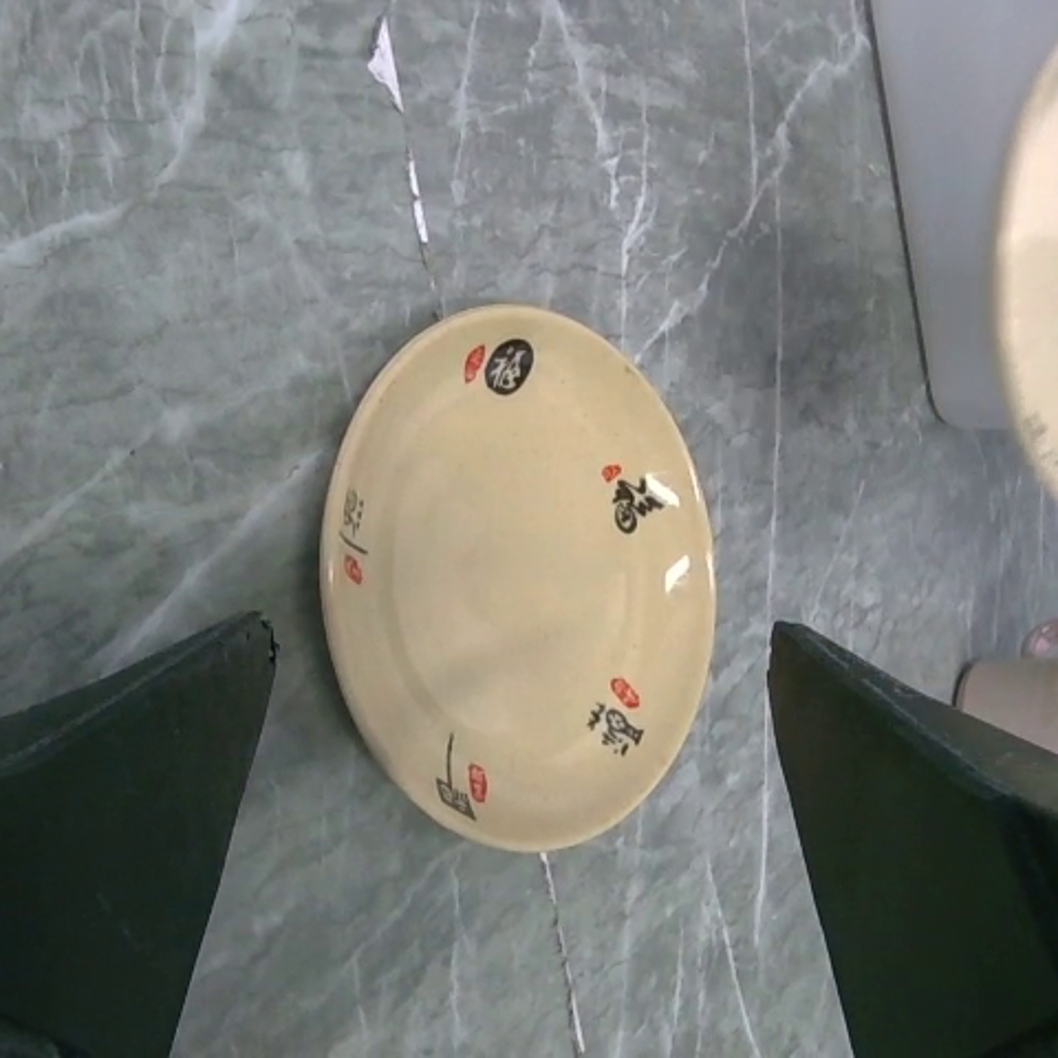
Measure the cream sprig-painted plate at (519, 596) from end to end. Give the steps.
True span ≈ 14.7 cm
Edges: (517, 307), (517, 849)
Apparent span = 849 − 307 = 542 px
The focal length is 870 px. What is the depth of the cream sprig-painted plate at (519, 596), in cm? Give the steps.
Distance = focal length × true span ÷ apparent span = 870 × 14.7 ÷ 542 = 23.6 cm
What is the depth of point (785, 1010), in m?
0.34
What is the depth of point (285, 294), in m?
0.21
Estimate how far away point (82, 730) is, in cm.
9.1
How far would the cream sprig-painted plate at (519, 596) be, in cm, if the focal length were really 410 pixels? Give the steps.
Distance = focal length × true span ÷ apparent span = 410 × 14.7 ÷ 542 = 11.1 cm
